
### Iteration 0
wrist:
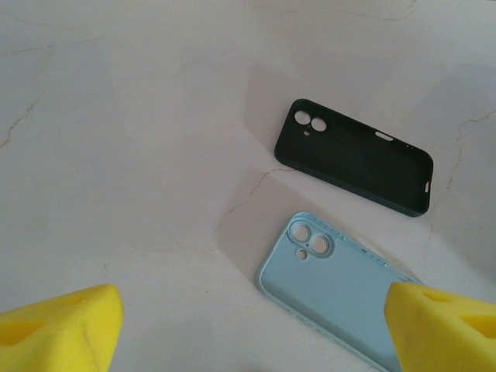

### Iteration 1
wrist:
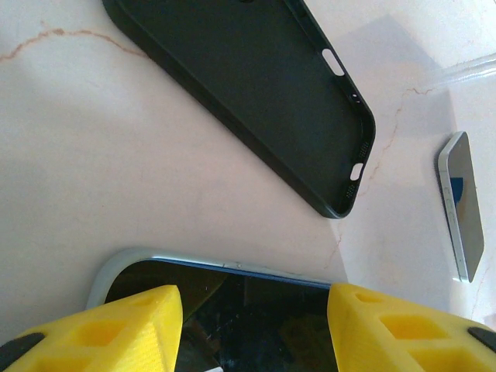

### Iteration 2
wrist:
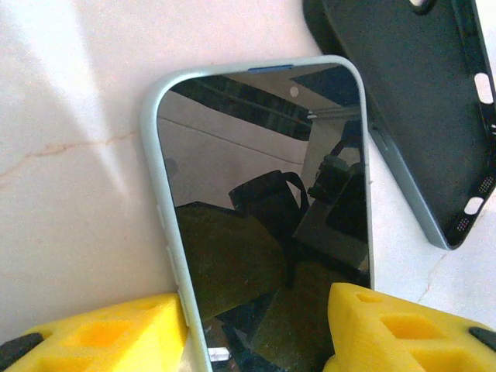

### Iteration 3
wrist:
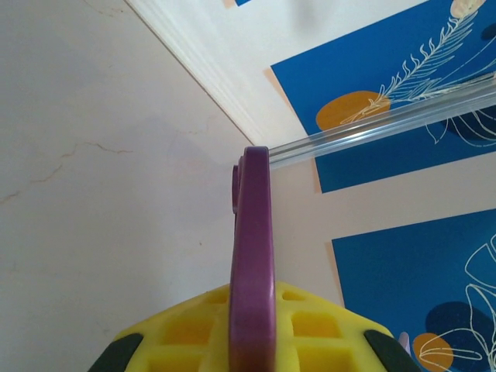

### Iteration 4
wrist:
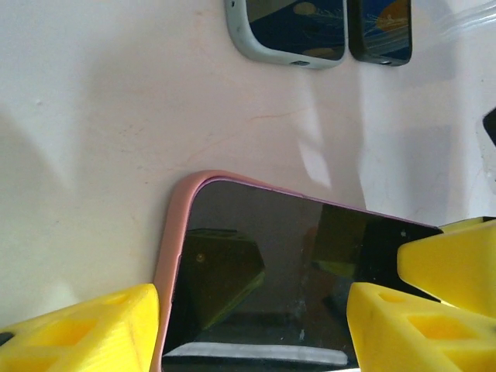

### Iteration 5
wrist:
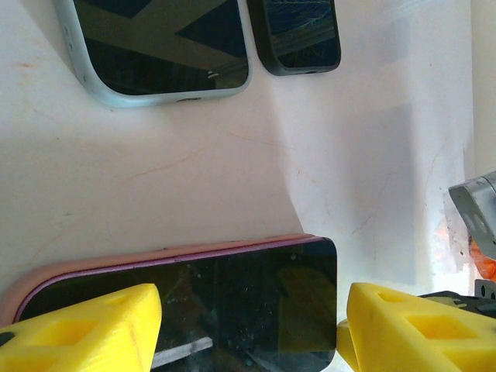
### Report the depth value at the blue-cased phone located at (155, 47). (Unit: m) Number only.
0.107

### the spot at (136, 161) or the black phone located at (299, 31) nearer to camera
spot at (136, 161)

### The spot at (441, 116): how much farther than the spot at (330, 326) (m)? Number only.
0.245

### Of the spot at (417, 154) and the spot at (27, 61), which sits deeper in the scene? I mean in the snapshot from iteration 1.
spot at (417, 154)

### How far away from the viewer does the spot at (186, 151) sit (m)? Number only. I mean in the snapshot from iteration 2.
0.077

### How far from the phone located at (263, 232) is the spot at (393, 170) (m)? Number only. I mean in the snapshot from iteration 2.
0.077

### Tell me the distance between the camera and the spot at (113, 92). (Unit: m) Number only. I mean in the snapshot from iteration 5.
0.096

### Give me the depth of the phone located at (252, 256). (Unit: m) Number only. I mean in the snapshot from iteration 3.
0.062

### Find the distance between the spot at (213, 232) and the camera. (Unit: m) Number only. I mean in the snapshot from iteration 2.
0.083

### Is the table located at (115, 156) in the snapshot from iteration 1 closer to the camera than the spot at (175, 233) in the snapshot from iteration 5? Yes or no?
yes

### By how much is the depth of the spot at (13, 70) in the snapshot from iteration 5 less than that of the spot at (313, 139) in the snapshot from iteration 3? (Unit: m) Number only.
0.657

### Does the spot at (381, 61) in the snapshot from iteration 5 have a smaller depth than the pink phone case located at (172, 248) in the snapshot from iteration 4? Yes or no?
no

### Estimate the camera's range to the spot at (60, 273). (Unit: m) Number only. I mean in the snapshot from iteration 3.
0.230

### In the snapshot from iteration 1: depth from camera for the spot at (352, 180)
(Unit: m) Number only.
0.177

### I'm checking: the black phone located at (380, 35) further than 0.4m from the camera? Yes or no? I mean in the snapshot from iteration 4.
no

